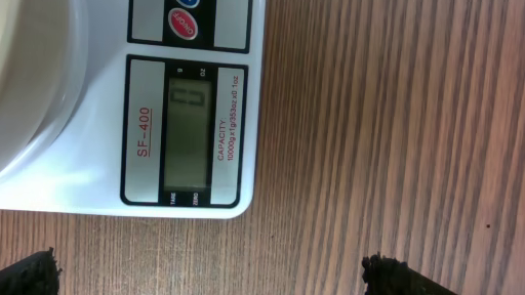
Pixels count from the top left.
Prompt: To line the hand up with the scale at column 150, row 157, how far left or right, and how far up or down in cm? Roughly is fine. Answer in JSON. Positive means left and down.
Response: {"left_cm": 3, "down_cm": 0}

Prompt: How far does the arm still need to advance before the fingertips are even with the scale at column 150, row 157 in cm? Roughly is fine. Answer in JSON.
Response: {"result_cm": 6}

